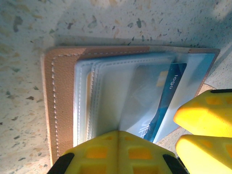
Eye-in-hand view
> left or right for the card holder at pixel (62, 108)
Left.
